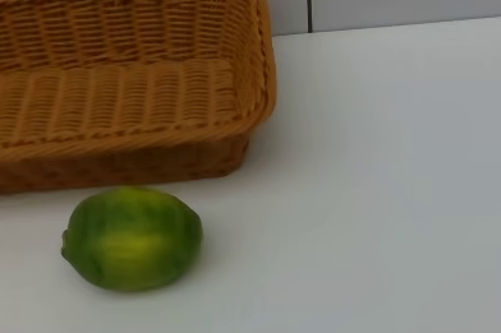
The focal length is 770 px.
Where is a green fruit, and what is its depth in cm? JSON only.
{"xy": [132, 240], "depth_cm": 45.3}
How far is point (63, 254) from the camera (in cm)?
47.7
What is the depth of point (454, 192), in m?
0.533
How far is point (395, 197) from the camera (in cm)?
53.4
